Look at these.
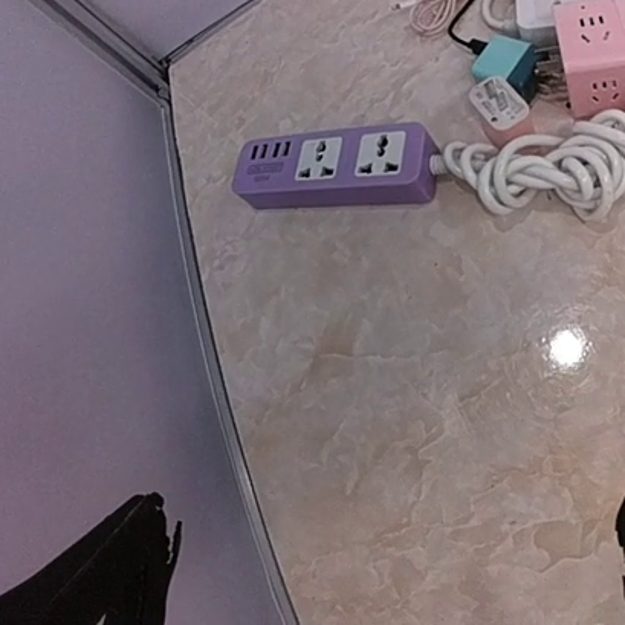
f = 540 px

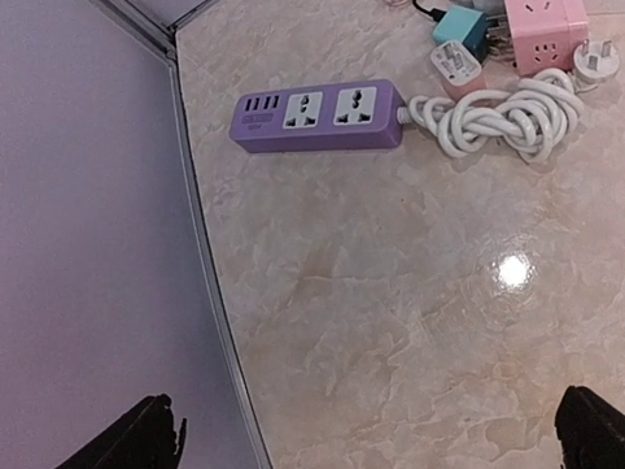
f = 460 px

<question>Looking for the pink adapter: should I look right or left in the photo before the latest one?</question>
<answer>right</answer>
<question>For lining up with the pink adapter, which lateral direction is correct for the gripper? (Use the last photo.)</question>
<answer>right</answer>
